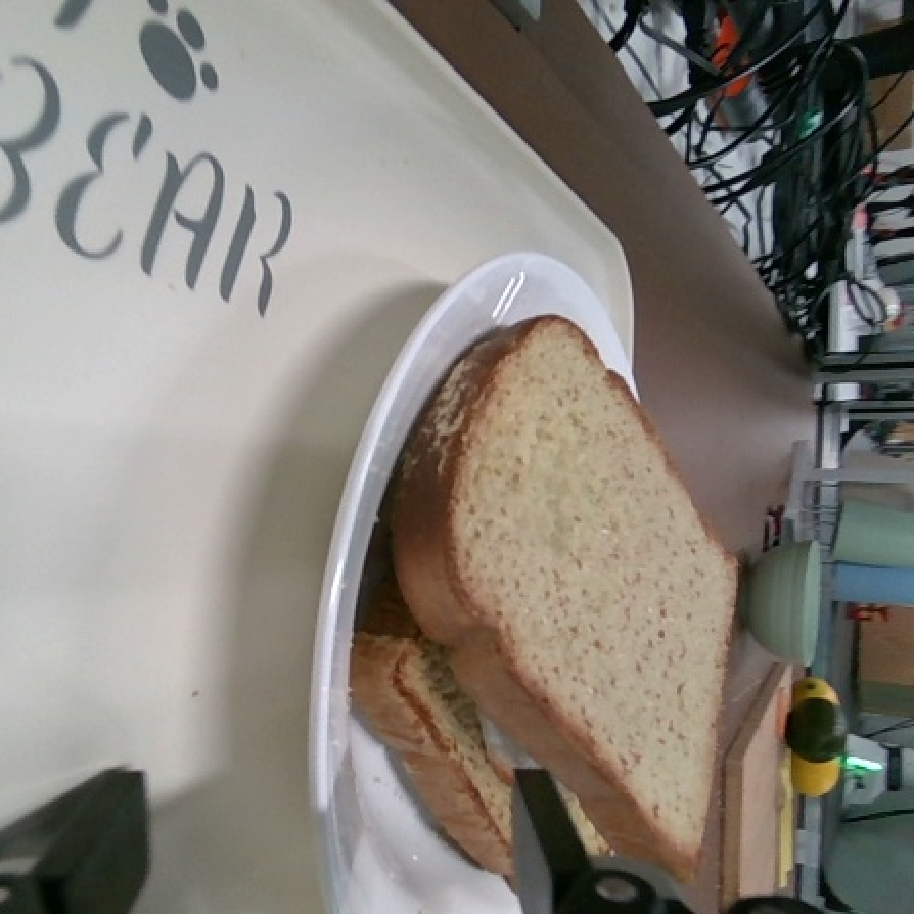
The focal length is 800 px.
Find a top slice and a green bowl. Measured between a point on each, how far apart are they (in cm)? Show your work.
Top slice: pixel (557, 551), depth ~ 19.3 cm
Green bowl: pixel (784, 583), depth ~ 74.9 cm
Difference in the image plane ~ 34.9 cm
Depth difference = 74.9 - 19.3 = 55.6 cm
Straight-line distance = sqrt(difference in the image plane**2 + depth difference**2) = sqrt(34.9**2 + 55.6**2) = 65.6 cm
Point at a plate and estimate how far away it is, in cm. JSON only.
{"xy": [416, 910], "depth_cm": 21.0}
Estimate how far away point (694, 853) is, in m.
0.21
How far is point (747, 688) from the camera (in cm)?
79.3
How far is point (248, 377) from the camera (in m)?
0.17
